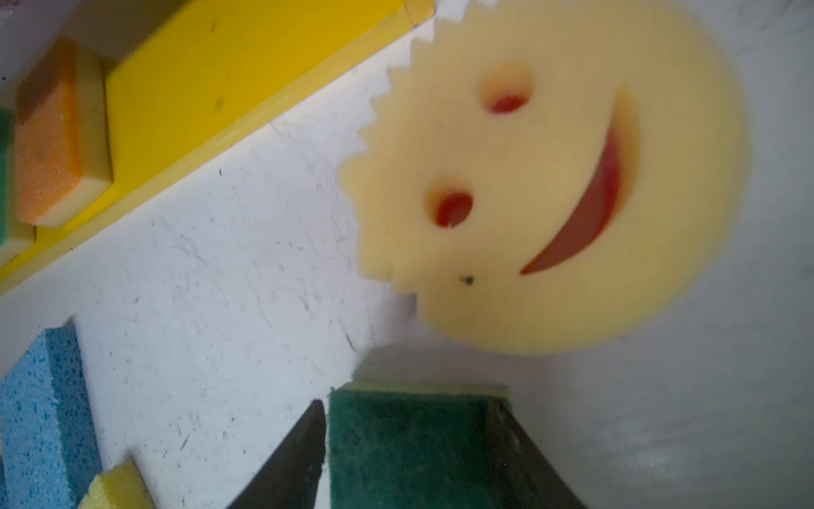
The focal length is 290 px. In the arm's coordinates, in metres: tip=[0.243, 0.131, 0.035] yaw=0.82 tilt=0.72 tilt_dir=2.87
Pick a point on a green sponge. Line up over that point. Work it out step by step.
Green sponge: at (405, 435)
Going straight down, the gripper lands at: (403, 414)
Offset right in the picture ≈ 0.002 m
Offset up in the picture ≈ -0.005 m
Picture right, in the arm's axes = (cos(yaw), sin(yaw)) = (cos(0.82), sin(0.82)) = (0.682, 0.731)
Picture up, in the arm's axes = (-sin(yaw), cos(yaw)) = (-0.731, 0.682)
Move = offset right * picture right + offset up * picture up = 0.002 * (0.682, 0.731) + (-0.005) * (-0.731, 0.682) = (0.005, -0.002) m
Goal = tip + move = (0.243, 0.131) + (0.005, -0.002) = (0.248, 0.129) m
Length of the move = sqrt(0.005^2 + (-0.002)^2) = 0.005 m
Lined up before the move (within 0.02 m)? 0.005 < 0.02, so yes
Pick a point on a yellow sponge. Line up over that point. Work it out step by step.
Yellow sponge: at (117, 490)
Going straight down, the gripper lands at: (403, 414)
Offset right in the picture ≈ -0.180 m
Offset up in the picture ≈ -0.064 m
Picture right, in the arm's axes = (cos(yaw), sin(yaw)) = (cos(0.82), sin(0.82)) = (0.682, 0.731)
Picture up, in the arm's axes = (-sin(yaw), cos(yaw)) = (-0.731, 0.682)
Move = offset right * picture right + offset up * picture up = -0.180 * (0.682, 0.731) + (-0.064) * (-0.731, 0.682) = (-0.076, -0.175) m
Goal = tip + move = (0.243, 0.131) + (-0.076, -0.175) = (0.167, -0.044) m
Length of the move = sqrt((-0.076)^2 + (-0.175)^2) = 0.191 m
Lined up before the move (within 0.02 m)? 0.191 >= 0.02, so no
